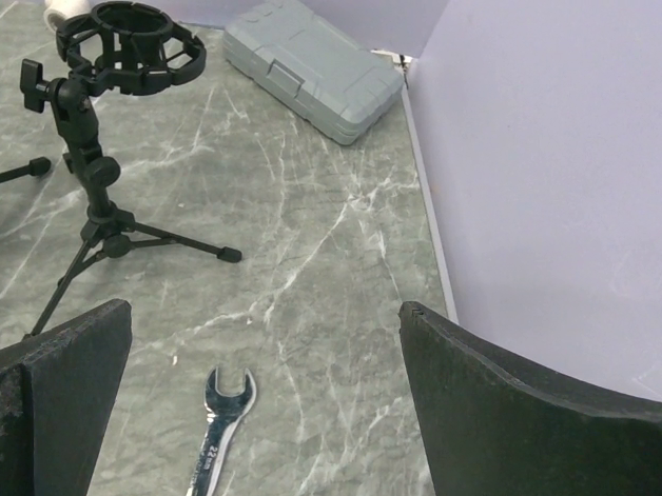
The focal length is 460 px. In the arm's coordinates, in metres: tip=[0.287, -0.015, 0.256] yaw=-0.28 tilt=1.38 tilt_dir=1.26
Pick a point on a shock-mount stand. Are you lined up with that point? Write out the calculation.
Shock-mount stand: pixel (133, 28)
Going straight down, the gripper lands at: (218, 421)
Gap right in the image ≈ -0.083 m
Gap up in the image ≈ 0.221 m
Image right, in the arm's axes = (cos(yaw), sin(yaw)) = (cos(-0.28), sin(-0.28)) = (0.961, -0.276)
Image up, in the arm's axes = (-sin(yaw), cos(yaw)) = (0.276, 0.961)
Move = gap right × image right + gap up × image up = -0.083 × (0.961, -0.276) + 0.221 × (0.276, 0.961) = (-0.019, 0.235) m
Goal = tip + move = (0.287, -0.015) + (-0.019, 0.235) = (0.268, 0.220) m
Distance to move = √((-0.019)² + 0.235²) = 0.236 m
Lined up (within 0.02 m)? 0.236 ≥ 0.02, so no
